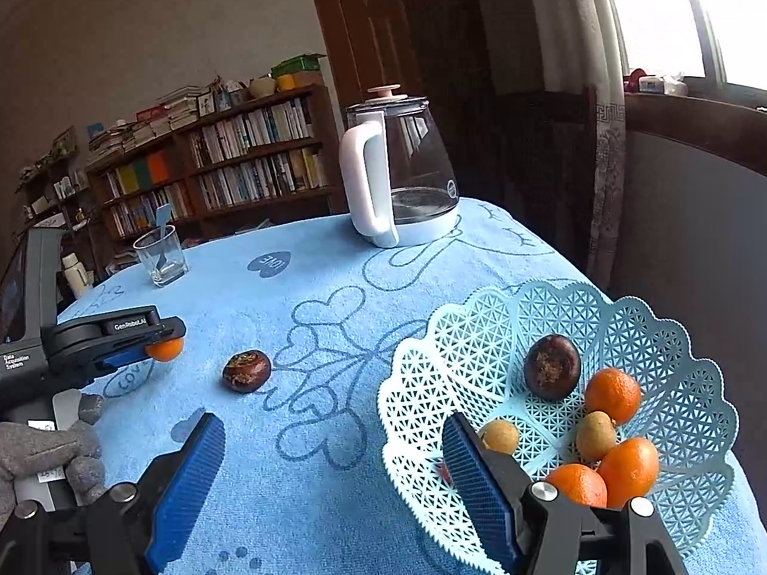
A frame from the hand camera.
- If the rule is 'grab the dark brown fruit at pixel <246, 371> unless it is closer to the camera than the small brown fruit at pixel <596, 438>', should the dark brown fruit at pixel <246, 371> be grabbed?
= yes
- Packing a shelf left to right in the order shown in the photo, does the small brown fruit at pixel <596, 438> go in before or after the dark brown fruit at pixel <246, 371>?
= after
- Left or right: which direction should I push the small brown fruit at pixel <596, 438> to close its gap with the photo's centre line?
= left
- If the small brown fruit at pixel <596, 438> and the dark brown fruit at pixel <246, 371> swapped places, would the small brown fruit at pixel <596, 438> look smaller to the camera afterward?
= yes
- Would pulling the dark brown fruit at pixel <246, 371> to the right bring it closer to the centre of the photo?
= yes
